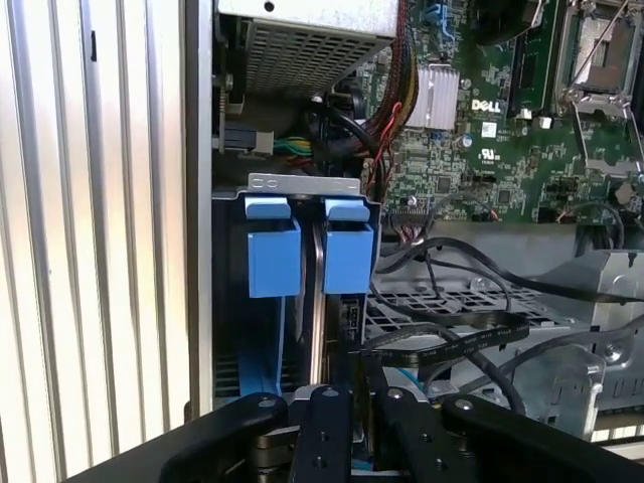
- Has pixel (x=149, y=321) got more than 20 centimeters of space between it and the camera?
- yes
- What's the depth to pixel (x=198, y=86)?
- around 12.5 centimeters
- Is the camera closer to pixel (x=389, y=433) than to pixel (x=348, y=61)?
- yes
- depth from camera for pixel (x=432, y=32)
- around 28.9 centimeters
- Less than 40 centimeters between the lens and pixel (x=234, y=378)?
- yes
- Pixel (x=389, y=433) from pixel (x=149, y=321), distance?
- around 25.9 centimeters
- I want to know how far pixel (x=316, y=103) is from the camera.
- around 22.0 centimeters
